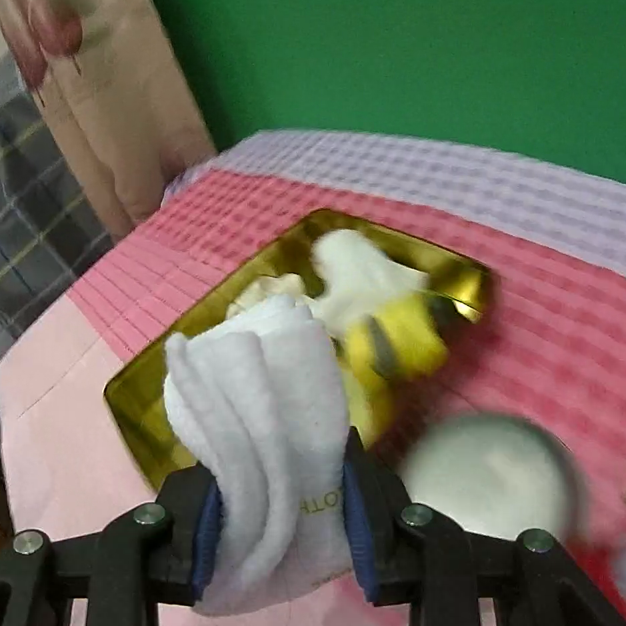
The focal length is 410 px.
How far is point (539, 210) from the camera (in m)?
0.313
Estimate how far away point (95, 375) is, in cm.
37.9
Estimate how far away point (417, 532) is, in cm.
6.9
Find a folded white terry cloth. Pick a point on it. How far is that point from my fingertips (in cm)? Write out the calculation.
Where the fingertips would meet: at (285, 437), depth ≈ 12.9 cm
Folded white terry cloth: at (263, 419), depth ≈ 9.7 cm
Ahead = object depth − fingertip depth = 9.7 − 12.9 = -3.2 cm
Right of the fingertips ≈ -0.6 cm
Down from the fingertips ≈ -1.4 cm
Straight-line distance = √(ahead² + right² + down²) = √((-3.2)² + (-0.6)² + (-1.4)²) = 3.5 cm
